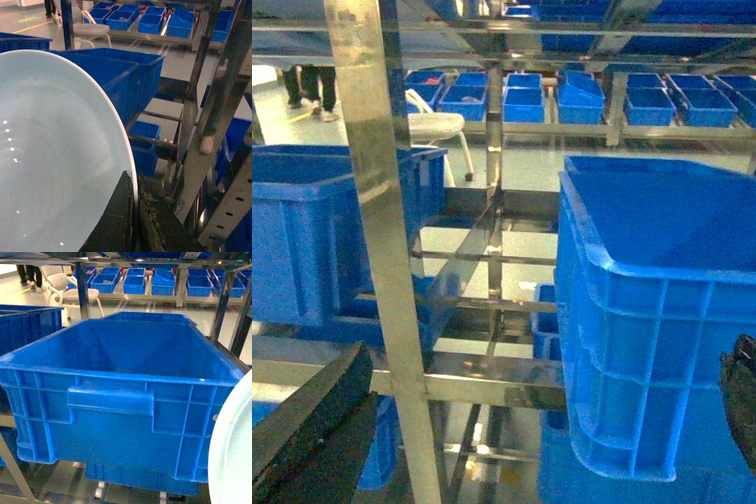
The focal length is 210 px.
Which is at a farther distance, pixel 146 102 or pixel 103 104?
pixel 146 102

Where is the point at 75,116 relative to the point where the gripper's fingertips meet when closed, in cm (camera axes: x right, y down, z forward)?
(-3.3, -3.0, 2.3)

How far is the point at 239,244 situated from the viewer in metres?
0.561

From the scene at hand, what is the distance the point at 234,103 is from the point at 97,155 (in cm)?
22.7

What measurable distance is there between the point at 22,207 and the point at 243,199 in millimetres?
400

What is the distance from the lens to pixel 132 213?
0.083m

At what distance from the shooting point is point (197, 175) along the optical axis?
1.176 feet

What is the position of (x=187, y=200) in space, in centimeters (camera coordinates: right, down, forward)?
(11.4, 14.0, 39.8)

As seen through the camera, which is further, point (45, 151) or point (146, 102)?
point (146, 102)

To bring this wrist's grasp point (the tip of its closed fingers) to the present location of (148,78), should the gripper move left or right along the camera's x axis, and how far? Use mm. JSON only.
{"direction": "right", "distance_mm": 79}

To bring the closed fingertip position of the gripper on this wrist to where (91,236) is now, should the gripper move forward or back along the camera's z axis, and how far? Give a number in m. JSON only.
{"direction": "back", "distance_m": 0.039}

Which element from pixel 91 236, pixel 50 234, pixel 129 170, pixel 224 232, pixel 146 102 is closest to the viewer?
pixel 91 236

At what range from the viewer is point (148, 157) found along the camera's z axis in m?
0.963

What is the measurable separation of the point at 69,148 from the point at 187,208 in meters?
0.358

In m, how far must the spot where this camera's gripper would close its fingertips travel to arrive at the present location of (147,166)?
0.859

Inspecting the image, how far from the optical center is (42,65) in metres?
0.124

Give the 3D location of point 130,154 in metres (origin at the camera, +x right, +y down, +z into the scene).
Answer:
(0.002, 0.012, 0.090)

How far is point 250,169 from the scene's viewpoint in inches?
14.03

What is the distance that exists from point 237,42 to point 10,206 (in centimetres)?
26.6

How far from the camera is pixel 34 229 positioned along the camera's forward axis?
11.7 centimetres

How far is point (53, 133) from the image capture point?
13.0cm

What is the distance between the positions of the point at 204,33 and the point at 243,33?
785 mm

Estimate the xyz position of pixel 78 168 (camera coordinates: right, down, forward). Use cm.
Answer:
(-2.8, 2.5, 12.0)

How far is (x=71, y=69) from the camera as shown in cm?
11.4

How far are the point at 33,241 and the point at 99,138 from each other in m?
0.070

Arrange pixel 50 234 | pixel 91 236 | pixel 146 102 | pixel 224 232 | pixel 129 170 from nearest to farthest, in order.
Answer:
1. pixel 91 236
2. pixel 129 170
3. pixel 50 234
4. pixel 224 232
5. pixel 146 102
